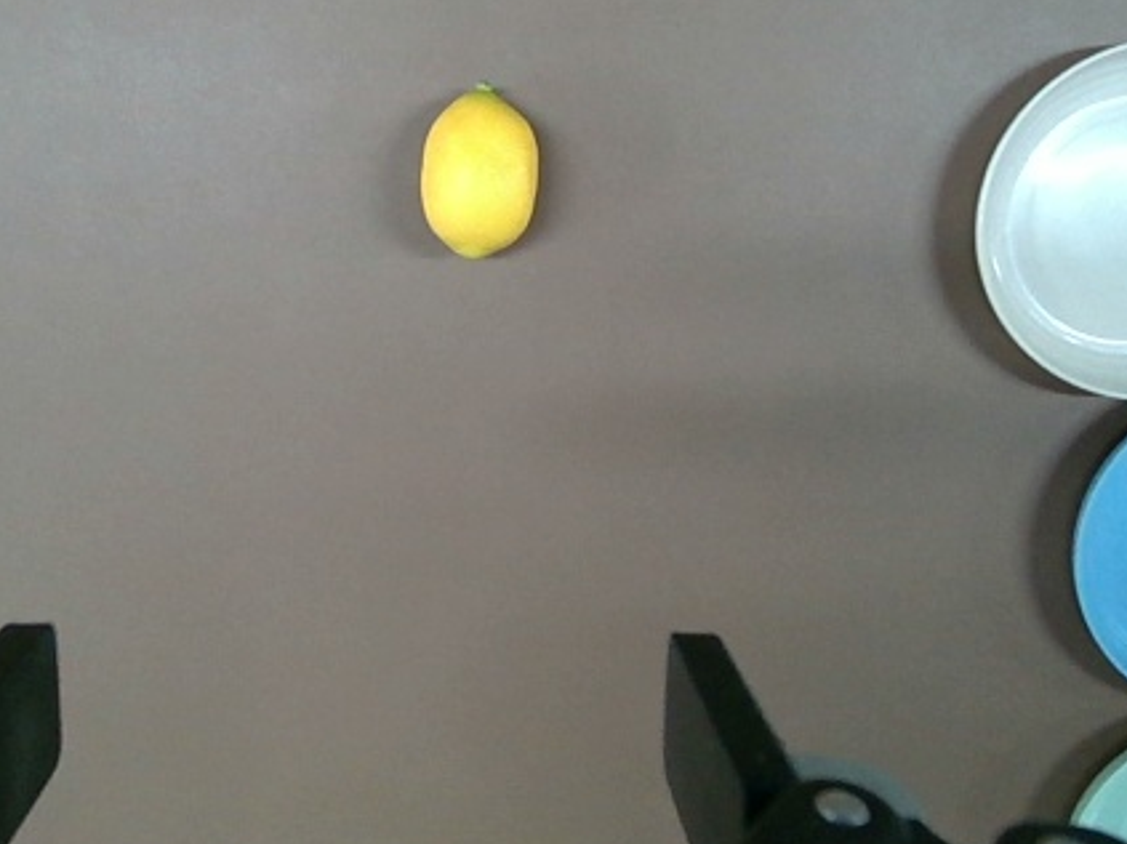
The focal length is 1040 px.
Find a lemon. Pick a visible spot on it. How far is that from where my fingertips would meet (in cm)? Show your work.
Where the fingertips would meet: at (364, 683), depth ≈ 16.4 cm
Lemon: at (483, 150), depth ≈ 53.4 cm
Ahead = object depth - fingertip depth = 53.4 - 16.4 = 37.0 cm
Right of the fingertips ≈ 3.8 cm
Down from the fingertips ≈ -13.6 cm
Total distance = √(ahead² + right² + down²) = √(37.0² + 3.8² + (-13.6)²) = 39.6 cm
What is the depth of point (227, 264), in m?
0.601
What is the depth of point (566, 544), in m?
0.613
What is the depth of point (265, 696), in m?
0.630
